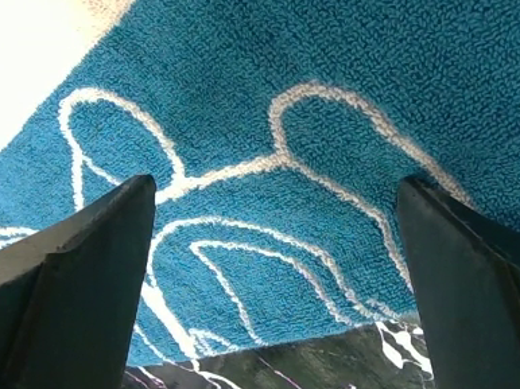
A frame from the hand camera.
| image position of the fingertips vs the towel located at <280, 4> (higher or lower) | lower |
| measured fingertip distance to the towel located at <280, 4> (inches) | 2.0 |
